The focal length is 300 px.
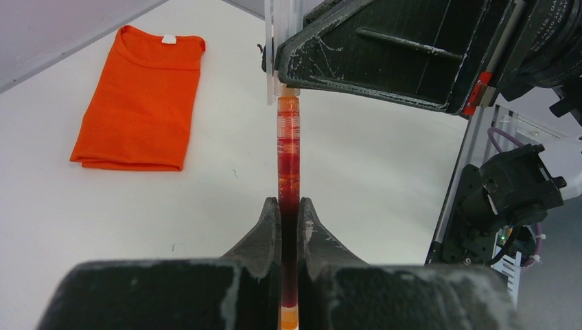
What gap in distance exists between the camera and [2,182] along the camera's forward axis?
15.61 inches

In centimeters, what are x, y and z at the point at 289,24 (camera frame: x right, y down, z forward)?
(-0.2, -5.4, 11.2)

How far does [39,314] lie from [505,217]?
0.566m

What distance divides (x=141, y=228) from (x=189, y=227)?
6.1cm

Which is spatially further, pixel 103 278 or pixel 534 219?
pixel 534 219

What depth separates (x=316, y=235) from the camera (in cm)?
9.5

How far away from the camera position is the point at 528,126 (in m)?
0.612

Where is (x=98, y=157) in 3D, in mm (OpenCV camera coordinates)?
(-278, -11, 414)

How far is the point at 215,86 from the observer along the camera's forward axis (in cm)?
54.5

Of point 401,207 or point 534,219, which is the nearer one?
point 534,219

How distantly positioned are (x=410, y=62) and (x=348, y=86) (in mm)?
29

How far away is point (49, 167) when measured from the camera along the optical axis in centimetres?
41.7

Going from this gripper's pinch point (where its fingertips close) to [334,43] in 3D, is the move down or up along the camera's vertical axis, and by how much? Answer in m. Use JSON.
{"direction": "up", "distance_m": 0.066}

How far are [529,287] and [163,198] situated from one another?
54.2 centimetres

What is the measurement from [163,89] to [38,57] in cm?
23.9

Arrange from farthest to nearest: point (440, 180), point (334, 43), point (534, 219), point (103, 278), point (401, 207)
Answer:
point (440, 180) > point (401, 207) > point (534, 219) > point (334, 43) > point (103, 278)

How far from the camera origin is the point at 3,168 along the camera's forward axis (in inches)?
15.99

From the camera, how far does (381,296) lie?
3.3 cm

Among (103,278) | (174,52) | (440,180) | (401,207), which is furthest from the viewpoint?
(174,52)

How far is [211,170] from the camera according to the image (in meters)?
0.454

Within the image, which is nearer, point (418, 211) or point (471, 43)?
point (471, 43)

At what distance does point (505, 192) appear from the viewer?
1.185 ft

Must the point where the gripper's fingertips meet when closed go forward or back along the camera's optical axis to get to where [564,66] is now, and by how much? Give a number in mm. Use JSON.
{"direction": "forward", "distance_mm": 22}

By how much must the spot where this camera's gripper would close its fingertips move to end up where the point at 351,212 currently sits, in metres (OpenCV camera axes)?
(0.087, 0.051, 0.301)

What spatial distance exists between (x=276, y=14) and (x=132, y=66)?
50.5cm

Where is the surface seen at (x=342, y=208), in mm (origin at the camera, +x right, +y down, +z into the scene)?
(72, 65, 451)

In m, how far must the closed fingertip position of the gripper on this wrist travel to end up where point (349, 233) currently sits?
0.304
